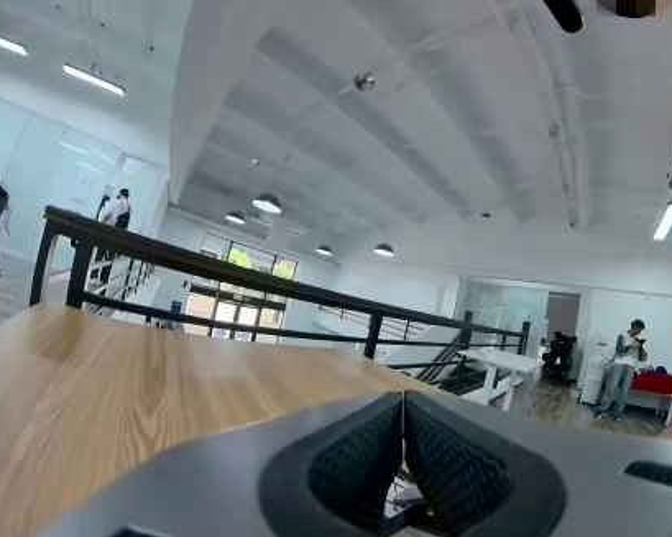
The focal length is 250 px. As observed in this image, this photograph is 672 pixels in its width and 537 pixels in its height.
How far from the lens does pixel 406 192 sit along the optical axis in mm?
5715

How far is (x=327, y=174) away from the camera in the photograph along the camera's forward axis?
5706 millimetres

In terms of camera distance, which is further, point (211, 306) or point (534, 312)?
point (211, 306)

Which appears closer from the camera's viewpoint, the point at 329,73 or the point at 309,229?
the point at 329,73

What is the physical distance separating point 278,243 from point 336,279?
2083 mm

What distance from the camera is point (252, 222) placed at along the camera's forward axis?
7.573m

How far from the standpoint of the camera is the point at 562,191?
3183mm

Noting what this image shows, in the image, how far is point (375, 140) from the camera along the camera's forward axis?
400.8 cm

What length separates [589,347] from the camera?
318.0 centimetres

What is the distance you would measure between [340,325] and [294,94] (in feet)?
17.624

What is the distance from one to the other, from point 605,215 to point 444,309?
4.381m

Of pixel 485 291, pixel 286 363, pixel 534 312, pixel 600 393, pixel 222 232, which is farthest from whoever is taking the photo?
pixel 222 232

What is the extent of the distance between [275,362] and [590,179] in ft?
16.300

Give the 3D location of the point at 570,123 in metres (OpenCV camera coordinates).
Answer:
(2.704, -1.842, 1.882)

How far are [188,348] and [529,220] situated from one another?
6.396 m

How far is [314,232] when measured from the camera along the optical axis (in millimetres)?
7809

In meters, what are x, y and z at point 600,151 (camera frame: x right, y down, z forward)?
(3.558, -1.738, 2.025)

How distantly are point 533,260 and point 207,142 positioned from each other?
25.465 feet

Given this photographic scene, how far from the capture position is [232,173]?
21.372ft

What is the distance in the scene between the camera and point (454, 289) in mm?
5795

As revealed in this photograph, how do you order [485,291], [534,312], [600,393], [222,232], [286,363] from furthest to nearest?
[222,232] → [485,291] → [534,312] → [600,393] → [286,363]

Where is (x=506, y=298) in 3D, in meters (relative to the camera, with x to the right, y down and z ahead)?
(4.316, 0.773, 5.315)

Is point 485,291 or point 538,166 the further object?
point 485,291
